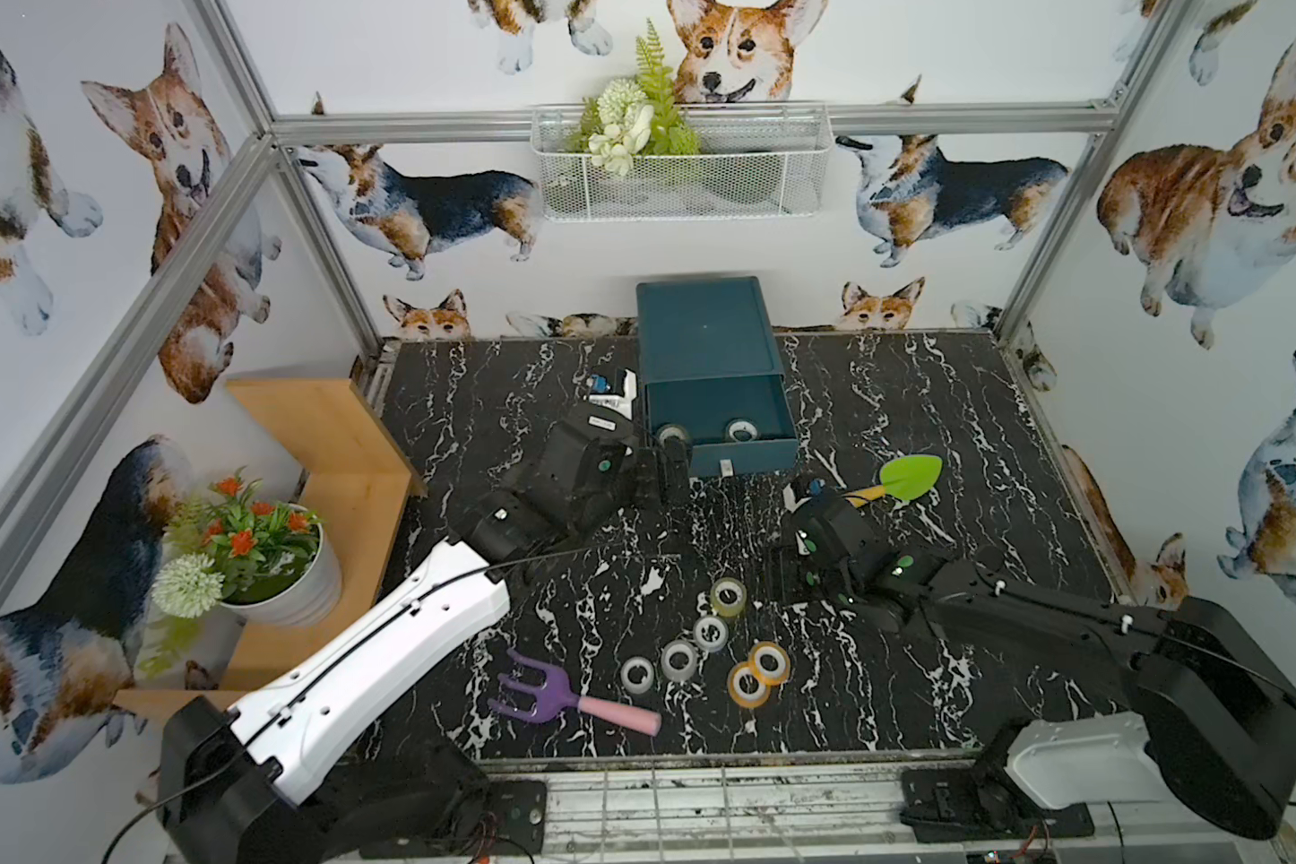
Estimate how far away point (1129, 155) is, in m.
0.96
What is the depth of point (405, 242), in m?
1.11
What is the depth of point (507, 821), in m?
0.75
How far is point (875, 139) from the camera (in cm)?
99.4
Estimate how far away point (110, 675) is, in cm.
66.3
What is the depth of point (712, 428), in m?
0.90
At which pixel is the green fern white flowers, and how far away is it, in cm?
(626, 120), 80.9 cm
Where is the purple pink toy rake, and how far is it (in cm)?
(550, 698), 83.8 cm
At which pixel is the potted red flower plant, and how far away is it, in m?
(278, 566), 0.781 m
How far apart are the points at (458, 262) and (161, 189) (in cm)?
44.7
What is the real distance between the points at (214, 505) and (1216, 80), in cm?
128.0
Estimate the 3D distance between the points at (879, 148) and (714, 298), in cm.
34.0
